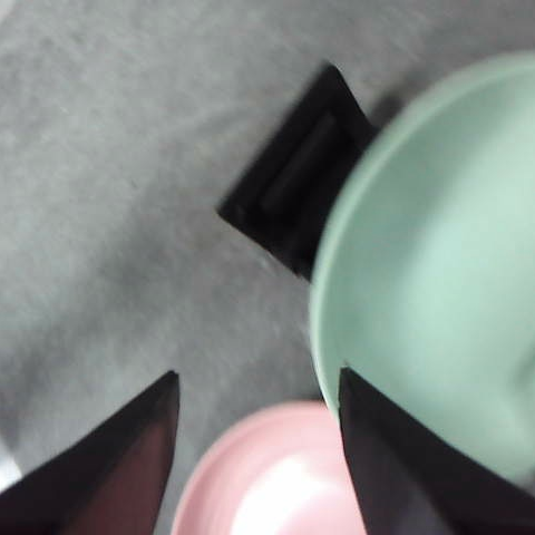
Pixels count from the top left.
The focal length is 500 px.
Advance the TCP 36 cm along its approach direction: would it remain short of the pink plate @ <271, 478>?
No.
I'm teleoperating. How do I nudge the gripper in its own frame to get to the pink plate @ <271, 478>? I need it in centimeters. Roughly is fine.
Right 1 cm / down 18 cm / forward 16 cm.
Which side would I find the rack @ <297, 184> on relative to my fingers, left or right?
Right.
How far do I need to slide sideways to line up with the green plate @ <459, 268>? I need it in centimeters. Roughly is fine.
Right 10 cm.
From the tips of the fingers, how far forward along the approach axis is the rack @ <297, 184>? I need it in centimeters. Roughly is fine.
~22 cm.
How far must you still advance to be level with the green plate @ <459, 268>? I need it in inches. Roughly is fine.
~5 in.
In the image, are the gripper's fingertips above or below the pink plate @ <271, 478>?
Above.
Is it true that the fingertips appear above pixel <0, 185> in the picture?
No.
